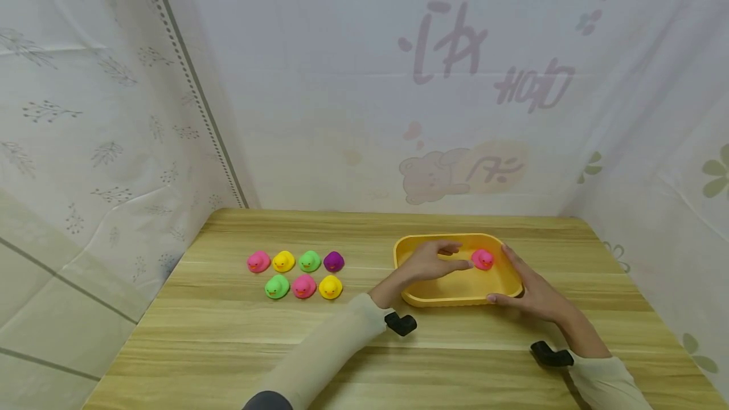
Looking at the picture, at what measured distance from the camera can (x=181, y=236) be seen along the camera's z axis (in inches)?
22.96

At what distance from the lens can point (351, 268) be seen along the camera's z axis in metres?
0.601

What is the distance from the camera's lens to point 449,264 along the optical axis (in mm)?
473

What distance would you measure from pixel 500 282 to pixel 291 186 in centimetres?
52.9

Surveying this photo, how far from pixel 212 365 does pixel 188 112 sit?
0.502 metres

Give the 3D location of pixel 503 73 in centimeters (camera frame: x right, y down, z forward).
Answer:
(23.0, -25.5, 46.5)

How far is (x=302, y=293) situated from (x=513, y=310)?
1.368 ft

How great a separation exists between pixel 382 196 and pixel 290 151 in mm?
242

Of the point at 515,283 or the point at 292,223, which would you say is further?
the point at 292,223

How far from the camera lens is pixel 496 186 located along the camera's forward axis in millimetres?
660

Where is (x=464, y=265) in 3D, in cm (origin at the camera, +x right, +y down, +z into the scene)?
(16.6, 12.1, 47.9)

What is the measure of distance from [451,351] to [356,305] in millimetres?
214

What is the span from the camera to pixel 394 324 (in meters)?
0.423

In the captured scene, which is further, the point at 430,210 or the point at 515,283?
the point at 430,210

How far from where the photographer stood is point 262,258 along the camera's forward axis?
1.858 feet

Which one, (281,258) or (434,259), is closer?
(434,259)

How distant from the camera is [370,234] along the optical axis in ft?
2.193

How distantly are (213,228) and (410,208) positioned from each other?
0.500 meters

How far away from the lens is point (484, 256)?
0.582 metres

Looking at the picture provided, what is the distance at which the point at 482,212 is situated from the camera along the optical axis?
2.336 ft

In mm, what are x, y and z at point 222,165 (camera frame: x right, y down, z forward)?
(-339, -98, 603)
